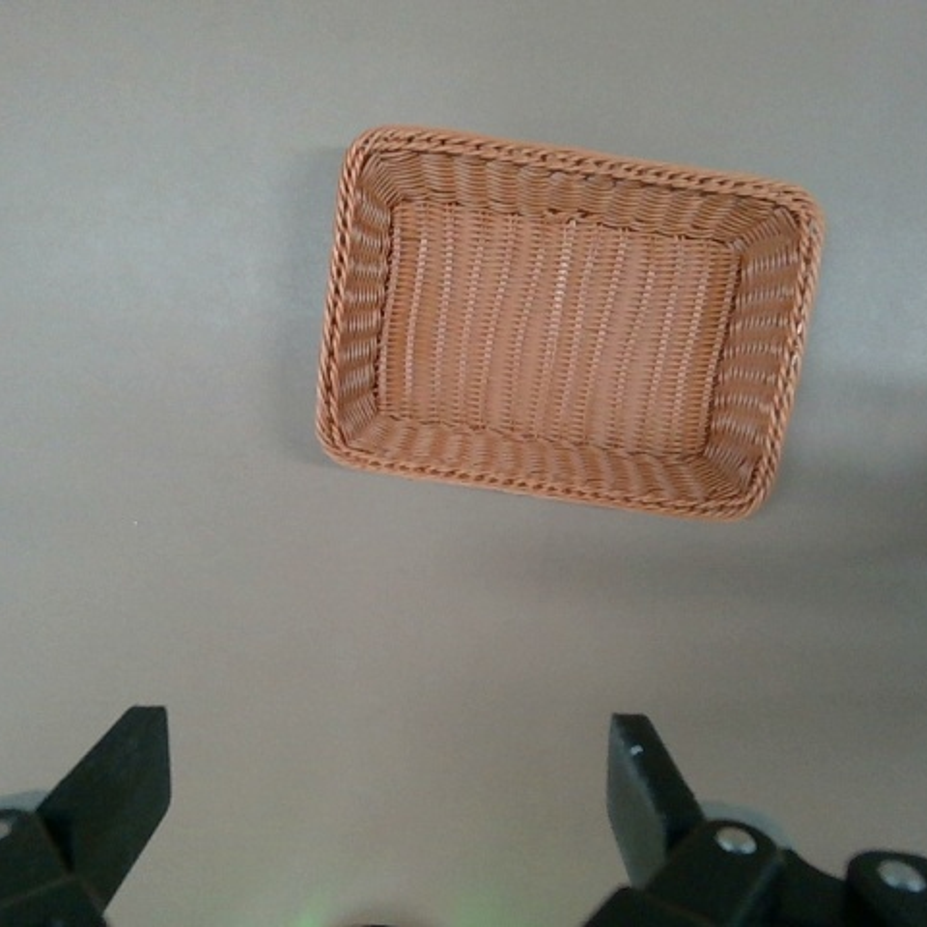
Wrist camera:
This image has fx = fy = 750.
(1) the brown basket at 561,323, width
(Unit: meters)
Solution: approximately 0.245 m
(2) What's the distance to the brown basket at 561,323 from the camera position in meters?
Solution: approximately 0.595 m
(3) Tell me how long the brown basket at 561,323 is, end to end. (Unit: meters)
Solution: approximately 0.343 m
